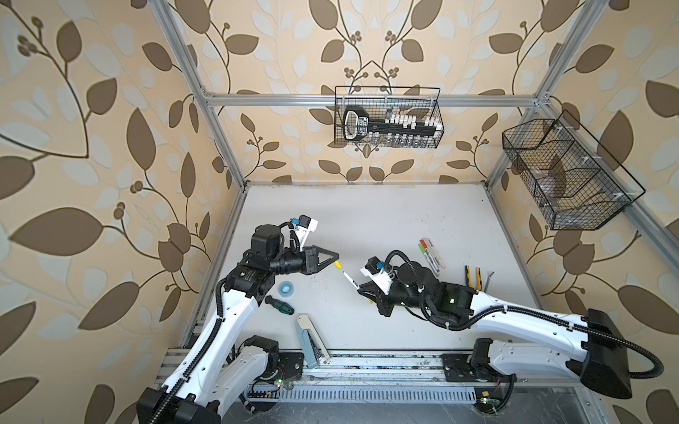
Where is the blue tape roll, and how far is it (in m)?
(285, 288), 0.911 m
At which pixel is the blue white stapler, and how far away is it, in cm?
(317, 354), 75.1 cm
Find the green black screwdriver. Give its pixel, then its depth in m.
(284, 307), 0.847 m
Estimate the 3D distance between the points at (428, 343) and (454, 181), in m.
0.765
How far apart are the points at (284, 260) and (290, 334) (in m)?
0.345
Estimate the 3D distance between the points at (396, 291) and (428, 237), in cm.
46.8
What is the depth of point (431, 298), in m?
0.550
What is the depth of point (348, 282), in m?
0.704
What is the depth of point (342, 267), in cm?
70.0
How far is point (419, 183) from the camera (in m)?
1.260
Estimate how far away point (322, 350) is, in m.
0.751
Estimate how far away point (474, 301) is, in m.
0.530
